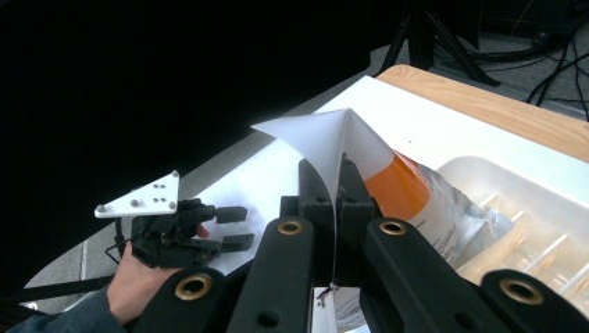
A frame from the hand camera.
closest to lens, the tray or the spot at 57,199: The tray.
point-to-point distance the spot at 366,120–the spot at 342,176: 41.2 cm.
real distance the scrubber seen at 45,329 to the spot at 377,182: No scrubber in view.
